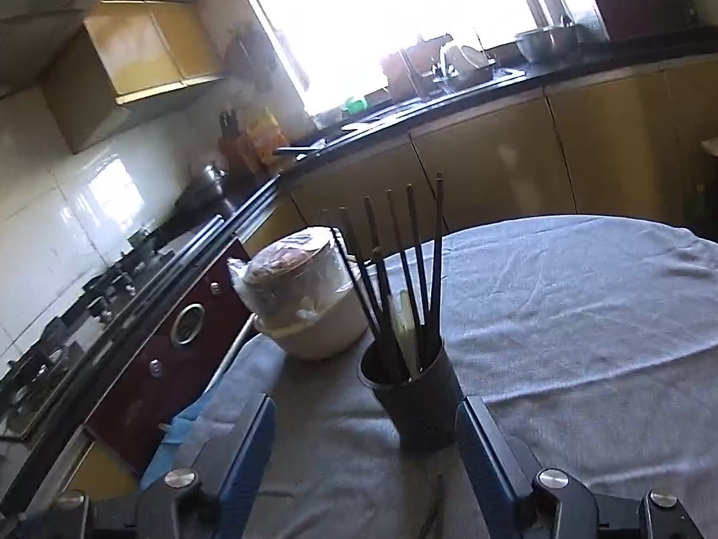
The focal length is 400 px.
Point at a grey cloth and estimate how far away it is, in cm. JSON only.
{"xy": [616, 344], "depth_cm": 34.9}
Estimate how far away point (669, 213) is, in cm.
101.2
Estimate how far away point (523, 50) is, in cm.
119.2
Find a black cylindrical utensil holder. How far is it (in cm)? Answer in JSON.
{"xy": [420, 408], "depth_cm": 32.8}
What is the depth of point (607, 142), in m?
0.95
